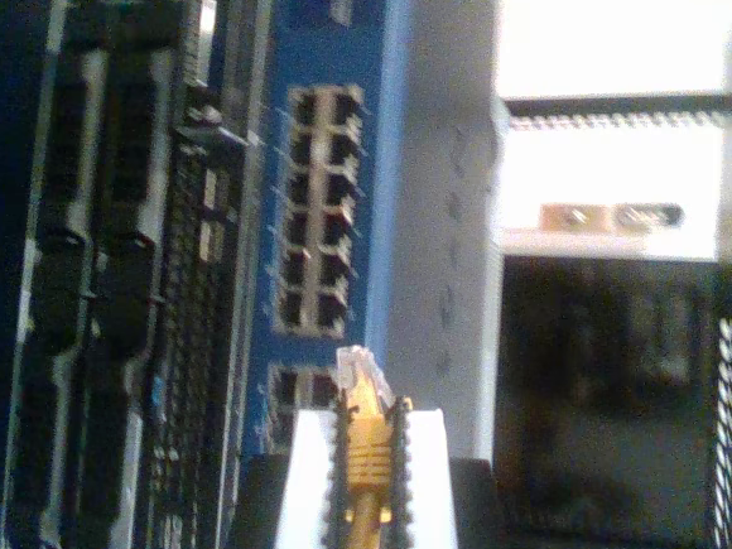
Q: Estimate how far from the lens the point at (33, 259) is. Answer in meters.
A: 0.274 m.
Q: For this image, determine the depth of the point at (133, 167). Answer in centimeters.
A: 26.3 cm.
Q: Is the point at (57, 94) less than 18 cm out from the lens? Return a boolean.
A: False
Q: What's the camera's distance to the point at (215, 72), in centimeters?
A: 25.4 cm.
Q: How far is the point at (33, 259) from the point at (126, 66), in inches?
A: 3.0 in.
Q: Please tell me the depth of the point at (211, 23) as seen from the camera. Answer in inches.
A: 10.1 in.
